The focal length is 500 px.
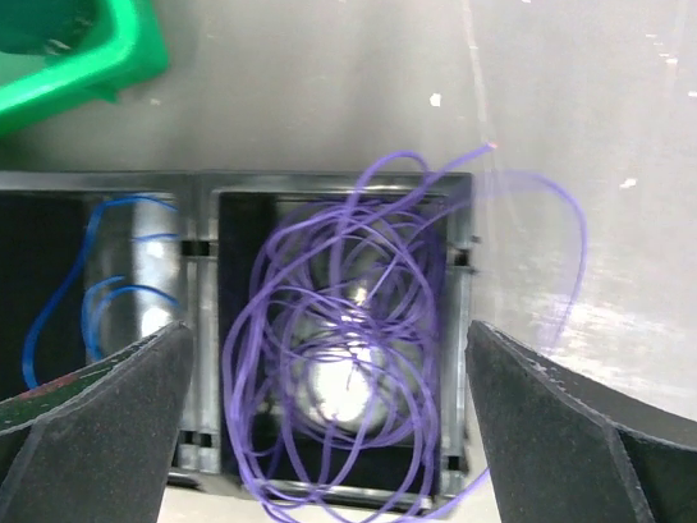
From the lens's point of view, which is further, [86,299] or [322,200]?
[86,299]

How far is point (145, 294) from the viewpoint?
12.34 inches

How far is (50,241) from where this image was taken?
0.285 metres

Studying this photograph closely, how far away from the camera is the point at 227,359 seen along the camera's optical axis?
23.3 cm

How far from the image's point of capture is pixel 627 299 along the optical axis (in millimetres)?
276

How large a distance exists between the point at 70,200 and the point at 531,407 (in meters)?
0.295

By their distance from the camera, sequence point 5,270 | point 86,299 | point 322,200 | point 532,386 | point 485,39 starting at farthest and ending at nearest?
point 86,299 > point 485,39 > point 5,270 > point 322,200 > point 532,386

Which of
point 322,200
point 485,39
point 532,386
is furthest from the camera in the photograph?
point 485,39

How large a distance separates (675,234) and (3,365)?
0.362 metres

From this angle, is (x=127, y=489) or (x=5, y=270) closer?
(x=127, y=489)

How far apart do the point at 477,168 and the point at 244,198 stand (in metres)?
0.132

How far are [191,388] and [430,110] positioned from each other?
0.194m

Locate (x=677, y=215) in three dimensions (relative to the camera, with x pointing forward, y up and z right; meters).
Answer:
(0.269, 0.025, 0.177)

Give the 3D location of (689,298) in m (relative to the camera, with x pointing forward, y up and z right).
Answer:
(0.271, -0.020, 0.185)

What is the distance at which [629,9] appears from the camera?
0.871 ft

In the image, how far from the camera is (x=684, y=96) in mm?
265

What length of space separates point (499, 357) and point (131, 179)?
0.183 meters

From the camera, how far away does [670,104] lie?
26.6 cm

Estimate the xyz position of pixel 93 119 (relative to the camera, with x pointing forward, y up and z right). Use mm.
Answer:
(311, 89, -160)

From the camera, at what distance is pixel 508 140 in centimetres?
27.8

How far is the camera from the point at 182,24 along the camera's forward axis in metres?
0.299

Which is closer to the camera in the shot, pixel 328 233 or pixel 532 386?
pixel 532 386

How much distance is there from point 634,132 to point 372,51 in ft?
0.491
